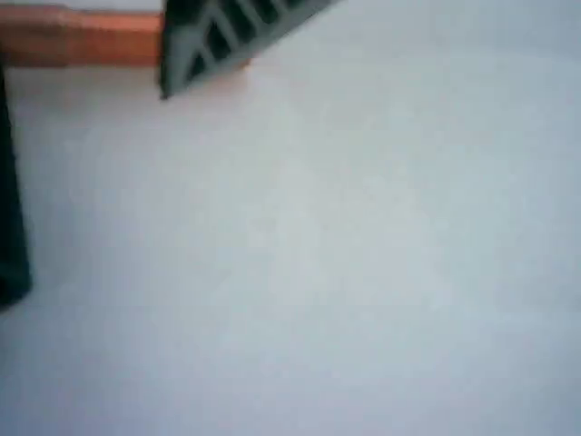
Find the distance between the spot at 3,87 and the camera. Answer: Approx. 135 millimetres
